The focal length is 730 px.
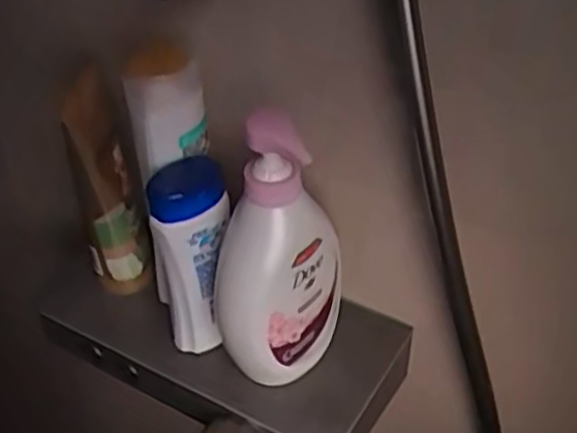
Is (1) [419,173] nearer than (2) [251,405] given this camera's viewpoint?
Yes

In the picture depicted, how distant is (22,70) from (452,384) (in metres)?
0.462

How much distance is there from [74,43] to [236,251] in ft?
0.724

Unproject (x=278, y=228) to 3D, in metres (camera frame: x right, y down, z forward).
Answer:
(-0.006, 0.008, 0.474)

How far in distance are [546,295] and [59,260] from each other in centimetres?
49.9

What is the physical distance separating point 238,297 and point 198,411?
4.91 inches

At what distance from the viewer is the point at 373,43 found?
449mm

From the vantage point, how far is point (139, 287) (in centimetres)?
62.1

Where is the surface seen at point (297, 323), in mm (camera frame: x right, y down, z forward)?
(6, 75, 513)

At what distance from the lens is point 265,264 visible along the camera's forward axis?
48.2cm

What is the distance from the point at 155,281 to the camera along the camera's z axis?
604 mm

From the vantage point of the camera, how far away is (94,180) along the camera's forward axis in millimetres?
558

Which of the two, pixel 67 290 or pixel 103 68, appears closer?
pixel 103 68

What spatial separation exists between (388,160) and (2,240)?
1.444 ft

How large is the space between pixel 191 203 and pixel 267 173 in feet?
0.211

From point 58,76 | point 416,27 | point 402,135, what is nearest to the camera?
point 416,27

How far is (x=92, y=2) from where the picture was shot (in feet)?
1.757

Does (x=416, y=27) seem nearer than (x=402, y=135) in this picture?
Yes

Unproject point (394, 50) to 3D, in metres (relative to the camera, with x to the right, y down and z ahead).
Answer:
(0.062, -0.097, 0.423)

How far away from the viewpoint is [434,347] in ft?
1.944

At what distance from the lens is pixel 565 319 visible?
1.451 feet

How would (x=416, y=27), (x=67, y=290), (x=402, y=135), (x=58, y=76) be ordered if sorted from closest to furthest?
(x=416, y=27)
(x=402, y=135)
(x=58, y=76)
(x=67, y=290)

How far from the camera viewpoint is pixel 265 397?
0.556m
